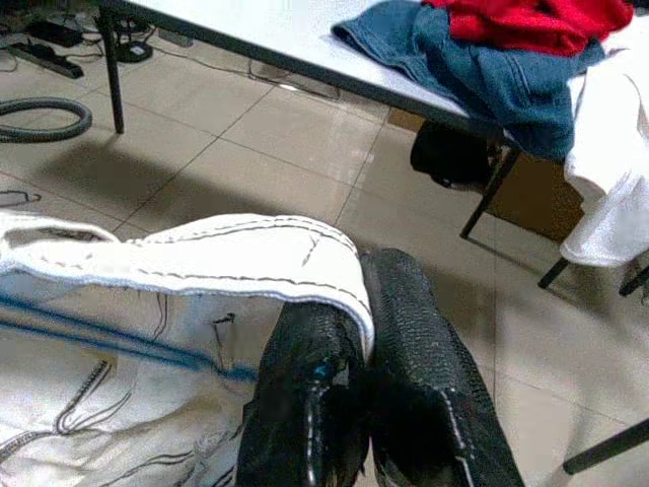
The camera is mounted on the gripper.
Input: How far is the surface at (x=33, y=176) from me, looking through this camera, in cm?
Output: 116.1
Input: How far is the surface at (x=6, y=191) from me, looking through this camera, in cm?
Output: 110.4
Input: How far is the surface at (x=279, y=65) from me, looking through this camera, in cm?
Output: 45.4
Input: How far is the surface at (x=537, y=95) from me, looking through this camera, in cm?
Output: 37.7
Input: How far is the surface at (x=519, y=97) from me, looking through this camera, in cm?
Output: 38.0
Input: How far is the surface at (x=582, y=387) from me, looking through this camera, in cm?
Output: 102.4
